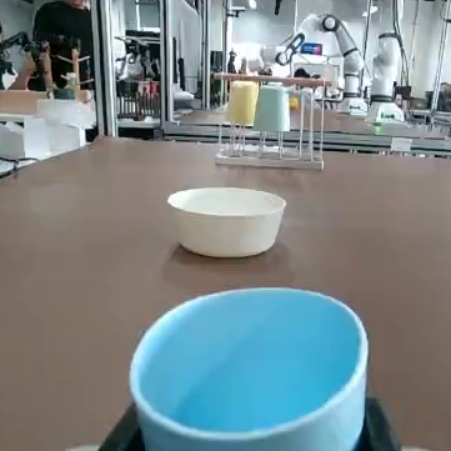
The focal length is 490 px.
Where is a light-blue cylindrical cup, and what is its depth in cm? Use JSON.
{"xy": [247, 379], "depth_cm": 17.8}
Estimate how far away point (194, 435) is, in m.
0.110
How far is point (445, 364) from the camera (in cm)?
30.6
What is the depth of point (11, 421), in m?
0.232
